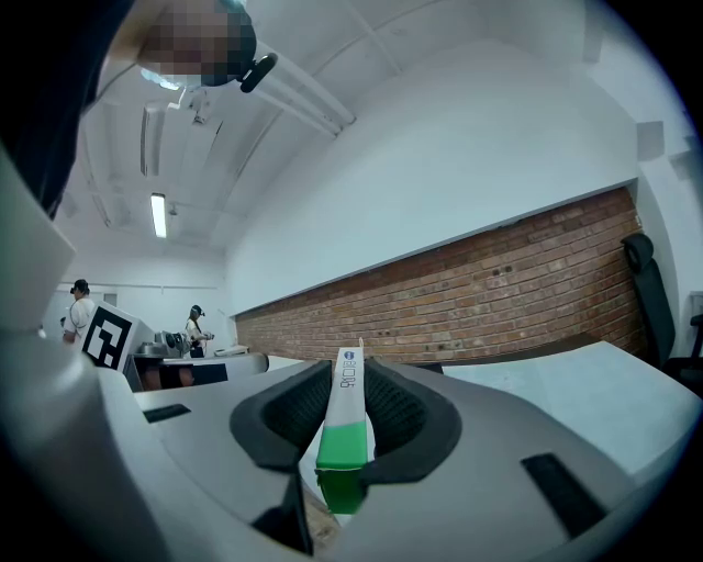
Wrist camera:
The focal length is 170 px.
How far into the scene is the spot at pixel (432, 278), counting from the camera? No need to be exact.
92 centimeters
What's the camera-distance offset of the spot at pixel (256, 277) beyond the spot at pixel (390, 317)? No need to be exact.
104 centimeters
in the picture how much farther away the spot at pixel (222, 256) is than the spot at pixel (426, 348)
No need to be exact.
253 centimeters
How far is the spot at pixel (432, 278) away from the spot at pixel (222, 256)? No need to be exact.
445 centimeters
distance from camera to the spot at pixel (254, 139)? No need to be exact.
143 centimeters
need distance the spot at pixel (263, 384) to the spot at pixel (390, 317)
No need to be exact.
107 centimeters
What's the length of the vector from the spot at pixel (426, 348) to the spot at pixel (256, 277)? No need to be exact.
219 centimeters
